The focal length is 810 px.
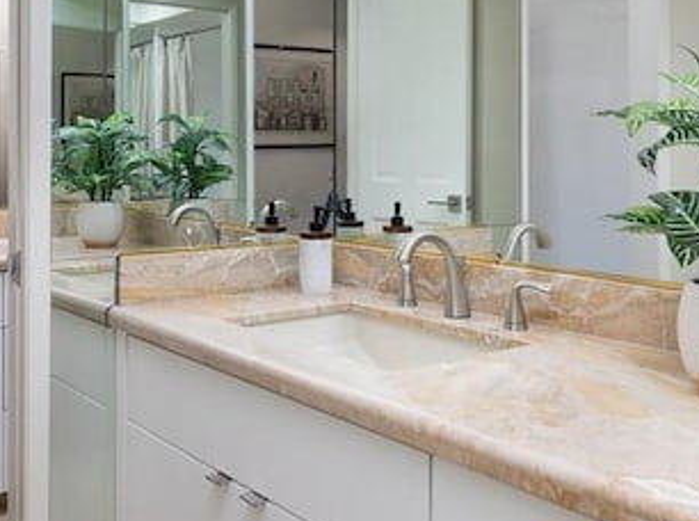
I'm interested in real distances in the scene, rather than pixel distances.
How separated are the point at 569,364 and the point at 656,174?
0.37 meters

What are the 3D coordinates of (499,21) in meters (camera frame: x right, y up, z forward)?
(0.32, 0.53, 1.85)

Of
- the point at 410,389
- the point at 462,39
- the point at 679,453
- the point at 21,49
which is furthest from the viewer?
the point at 462,39

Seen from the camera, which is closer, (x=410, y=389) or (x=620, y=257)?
(x=410, y=389)

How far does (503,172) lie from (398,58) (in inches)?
18.3

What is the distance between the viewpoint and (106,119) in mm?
1906

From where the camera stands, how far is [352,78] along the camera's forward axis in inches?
86.6

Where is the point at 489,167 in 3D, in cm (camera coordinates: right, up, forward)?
(31, 22, 192)

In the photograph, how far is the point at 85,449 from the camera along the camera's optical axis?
5.89 ft

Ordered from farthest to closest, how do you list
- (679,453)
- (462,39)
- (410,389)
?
(462,39) → (410,389) → (679,453)

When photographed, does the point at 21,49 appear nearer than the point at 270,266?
Yes

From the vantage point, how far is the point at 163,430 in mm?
1595

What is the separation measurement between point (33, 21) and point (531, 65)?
104 cm

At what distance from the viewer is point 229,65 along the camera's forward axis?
2117mm

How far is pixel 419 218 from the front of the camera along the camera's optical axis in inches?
83.0

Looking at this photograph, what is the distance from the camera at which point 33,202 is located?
62.1 inches

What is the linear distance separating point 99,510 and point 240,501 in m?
0.56

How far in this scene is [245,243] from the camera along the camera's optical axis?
207 centimetres

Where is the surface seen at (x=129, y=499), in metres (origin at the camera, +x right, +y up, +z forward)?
(-0.48, -0.51, 1.72)

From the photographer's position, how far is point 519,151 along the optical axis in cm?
181

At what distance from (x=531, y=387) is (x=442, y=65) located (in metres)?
1.01

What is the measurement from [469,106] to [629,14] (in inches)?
19.0
